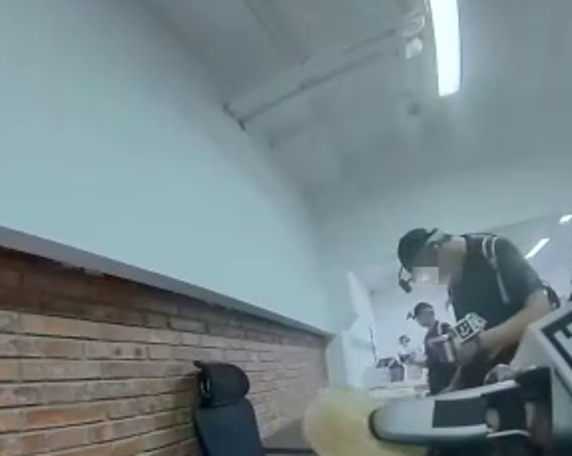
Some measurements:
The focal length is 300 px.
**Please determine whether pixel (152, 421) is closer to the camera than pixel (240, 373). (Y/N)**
Y

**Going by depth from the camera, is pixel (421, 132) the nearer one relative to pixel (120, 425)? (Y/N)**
N

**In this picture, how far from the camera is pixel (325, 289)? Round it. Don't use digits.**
three hundred twenty centimetres

